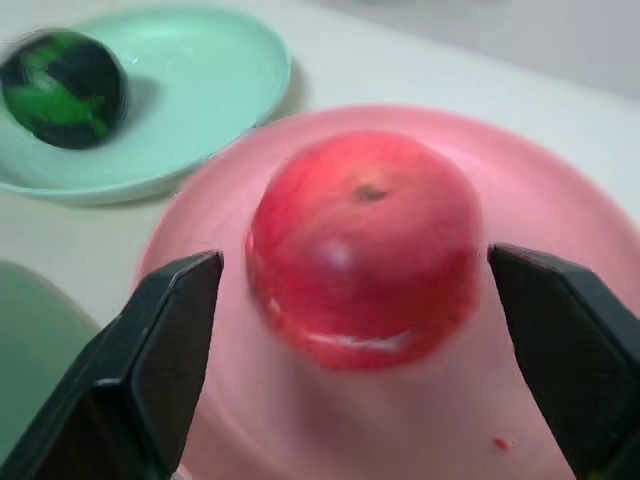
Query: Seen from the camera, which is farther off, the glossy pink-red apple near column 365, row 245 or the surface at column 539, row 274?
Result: the glossy pink-red apple near column 365, row 245
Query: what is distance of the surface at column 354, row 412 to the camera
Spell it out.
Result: thirteen centimetres
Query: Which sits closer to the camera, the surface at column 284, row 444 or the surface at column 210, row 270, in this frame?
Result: the surface at column 210, row 270
